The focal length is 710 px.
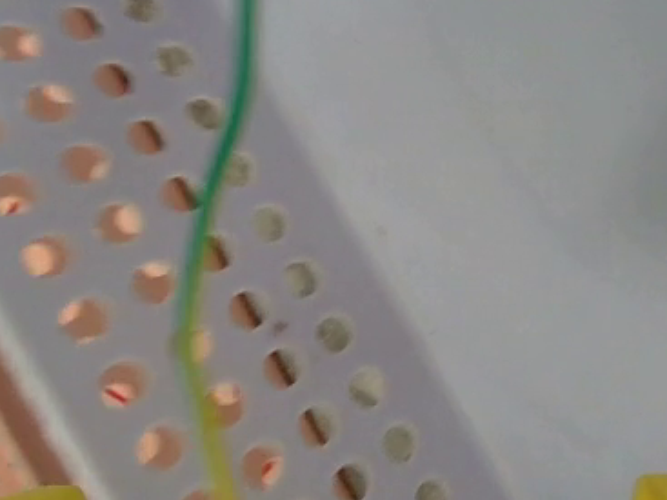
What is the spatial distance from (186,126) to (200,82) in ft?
0.04

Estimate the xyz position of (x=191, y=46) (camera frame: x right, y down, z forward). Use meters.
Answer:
(-0.036, -0.051, 0.179)

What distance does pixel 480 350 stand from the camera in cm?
15.8

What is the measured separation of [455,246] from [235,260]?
0.175 feet

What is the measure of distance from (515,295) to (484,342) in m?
0.02

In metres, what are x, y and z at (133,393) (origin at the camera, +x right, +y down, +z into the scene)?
(-0.043, 0.031, 0.153)

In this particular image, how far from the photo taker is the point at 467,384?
16.5 centimetres

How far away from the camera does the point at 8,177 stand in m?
0.15

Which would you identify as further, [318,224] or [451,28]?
[318,224]

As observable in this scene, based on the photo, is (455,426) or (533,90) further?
(455,426)

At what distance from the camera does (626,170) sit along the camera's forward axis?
116mm

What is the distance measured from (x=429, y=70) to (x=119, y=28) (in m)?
0.08

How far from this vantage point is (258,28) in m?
0.17

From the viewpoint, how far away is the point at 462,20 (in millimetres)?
126

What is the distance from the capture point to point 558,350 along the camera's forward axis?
0.14 meters

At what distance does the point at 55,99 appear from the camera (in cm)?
16.1

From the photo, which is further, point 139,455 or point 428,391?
point 428,391

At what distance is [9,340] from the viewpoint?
144 millimetres

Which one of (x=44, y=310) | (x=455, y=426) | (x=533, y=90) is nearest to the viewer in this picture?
(x=533, y=90)

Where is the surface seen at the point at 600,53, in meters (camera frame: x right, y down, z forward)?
(0.042, -0.031, 0.111)

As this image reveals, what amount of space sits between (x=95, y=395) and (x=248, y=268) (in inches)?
1.78

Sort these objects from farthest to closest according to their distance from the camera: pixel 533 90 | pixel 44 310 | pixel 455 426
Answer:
pixel 455 426
pixel 44 310
pixel 533 90
